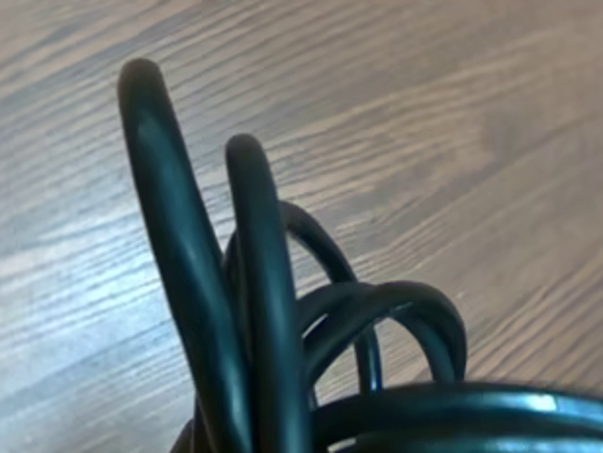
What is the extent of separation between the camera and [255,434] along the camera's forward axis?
0.075 m

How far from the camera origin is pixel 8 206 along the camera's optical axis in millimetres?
347

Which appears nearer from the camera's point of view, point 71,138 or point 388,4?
point 71,138

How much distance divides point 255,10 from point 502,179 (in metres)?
0.205

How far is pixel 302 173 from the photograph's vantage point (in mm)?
406

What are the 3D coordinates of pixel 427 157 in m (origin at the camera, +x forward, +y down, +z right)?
(0.437, -0.046, 0.085)

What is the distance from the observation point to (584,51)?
508 millimetres

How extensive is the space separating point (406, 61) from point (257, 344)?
407 millimetres

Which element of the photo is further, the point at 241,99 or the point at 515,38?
the point at 515,38

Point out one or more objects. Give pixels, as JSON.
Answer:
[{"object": "cables", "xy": [247, 330]}]

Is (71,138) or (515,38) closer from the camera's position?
(71,138)

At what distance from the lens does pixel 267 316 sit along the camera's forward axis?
0.079 meters

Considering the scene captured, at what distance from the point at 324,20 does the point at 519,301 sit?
0.232 metres

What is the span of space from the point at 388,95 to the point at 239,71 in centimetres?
10.4

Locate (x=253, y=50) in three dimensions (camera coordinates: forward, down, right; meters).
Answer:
(0.422, -0.117, -0.032)

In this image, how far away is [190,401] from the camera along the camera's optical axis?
34.7cm

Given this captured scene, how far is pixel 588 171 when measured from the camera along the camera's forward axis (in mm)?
475

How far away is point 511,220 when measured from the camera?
17.45 inches
